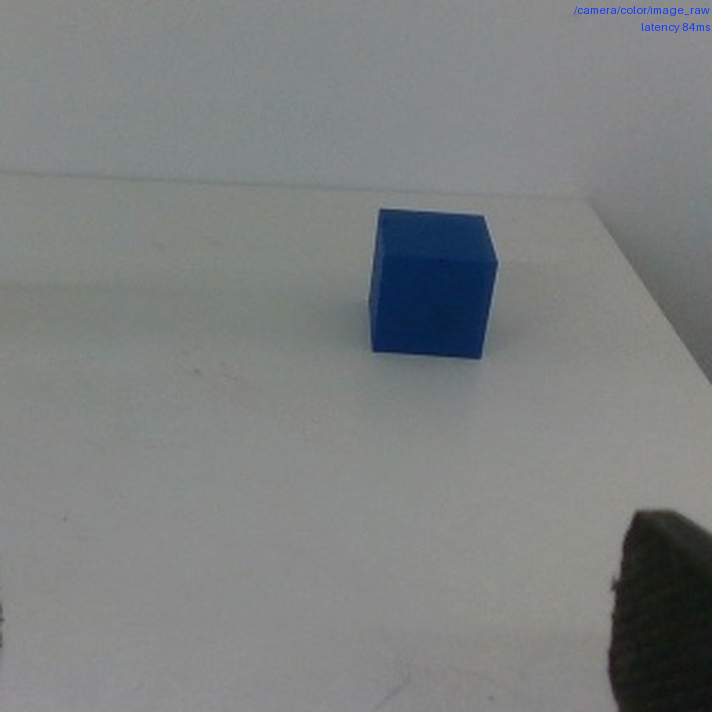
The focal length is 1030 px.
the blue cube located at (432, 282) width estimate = 52 mm
